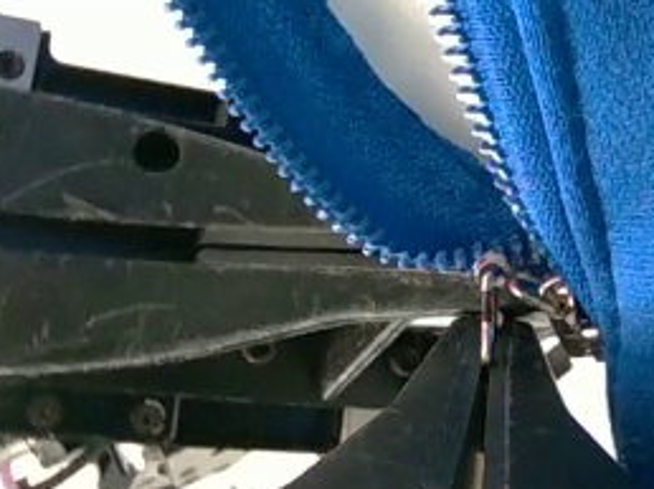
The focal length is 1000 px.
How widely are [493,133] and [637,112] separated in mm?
17

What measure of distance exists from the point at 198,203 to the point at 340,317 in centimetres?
3.4

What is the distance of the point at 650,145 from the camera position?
0.323 feet

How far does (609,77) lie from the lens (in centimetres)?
9.8

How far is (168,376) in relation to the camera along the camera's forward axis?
20.1 cm

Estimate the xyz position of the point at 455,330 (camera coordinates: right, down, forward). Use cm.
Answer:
(1.7, 1.2, 13.5)

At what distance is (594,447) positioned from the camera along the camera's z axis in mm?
91

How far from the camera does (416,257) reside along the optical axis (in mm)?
149

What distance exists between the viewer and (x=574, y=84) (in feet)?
0.33

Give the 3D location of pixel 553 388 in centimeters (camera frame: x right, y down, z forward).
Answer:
(2.5, 1.6, 10.9)

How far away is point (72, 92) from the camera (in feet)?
0.71

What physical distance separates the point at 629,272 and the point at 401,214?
0.169 feet

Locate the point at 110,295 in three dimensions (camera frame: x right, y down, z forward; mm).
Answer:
(-36, 9, 182)

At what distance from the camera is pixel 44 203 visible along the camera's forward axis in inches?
7.35

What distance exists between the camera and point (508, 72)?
0.335 ft
